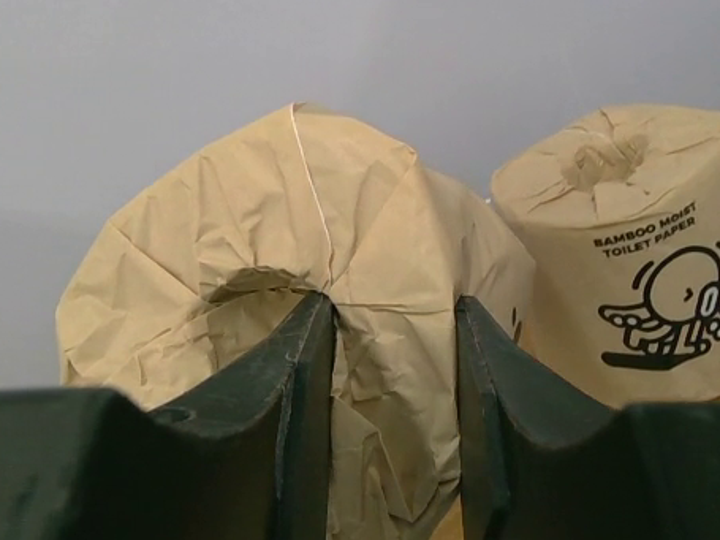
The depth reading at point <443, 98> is 0.528 meters.
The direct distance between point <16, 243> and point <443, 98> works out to 0.402 meters.
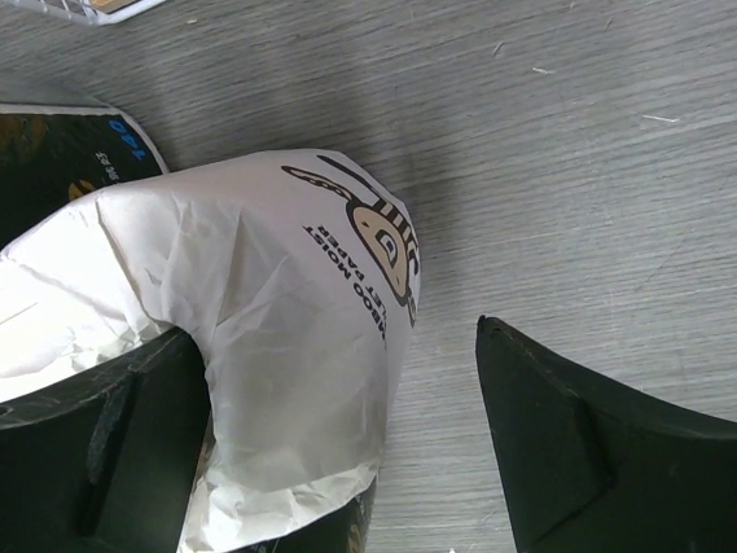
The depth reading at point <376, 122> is 0.205 meters.
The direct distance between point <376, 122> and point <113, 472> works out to 0.161 meters.
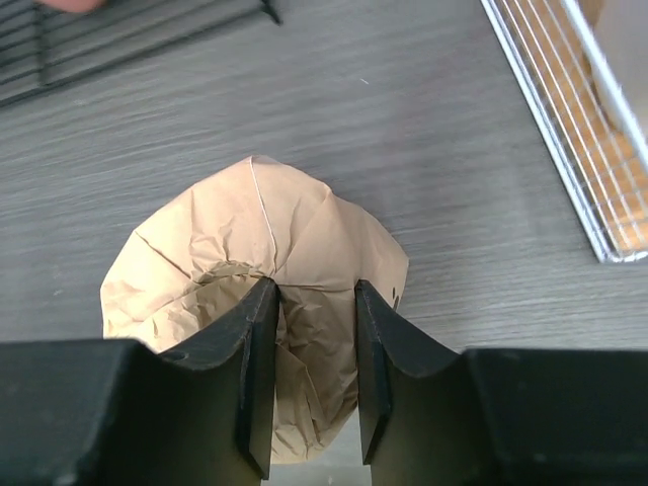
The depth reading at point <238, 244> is 0.135 meters.
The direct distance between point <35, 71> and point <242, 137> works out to 0.210 meters.
